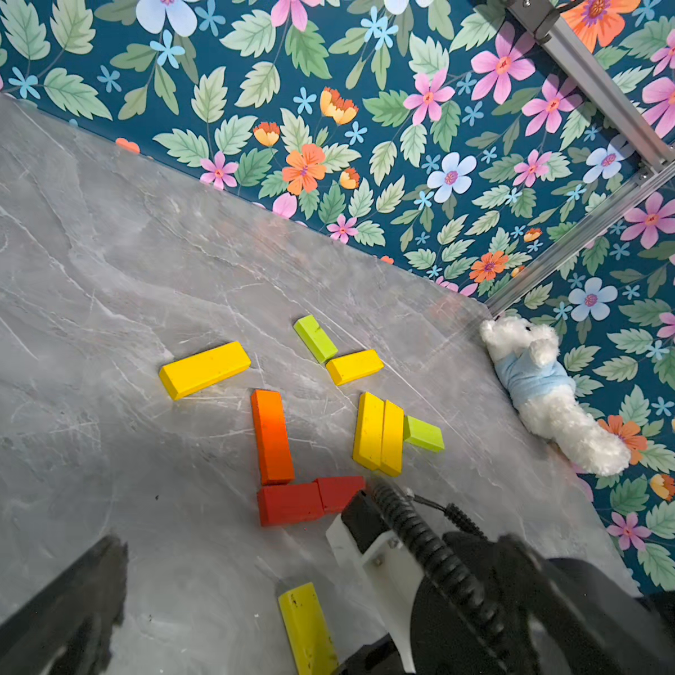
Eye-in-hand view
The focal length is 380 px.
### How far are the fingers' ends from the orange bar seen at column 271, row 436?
roughly 28.1 centimeters

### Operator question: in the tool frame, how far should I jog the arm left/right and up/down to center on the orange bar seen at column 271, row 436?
left by 4.5 centimeters, down by 15.8 centimeters

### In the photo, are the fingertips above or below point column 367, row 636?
above

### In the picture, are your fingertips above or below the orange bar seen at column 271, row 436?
below

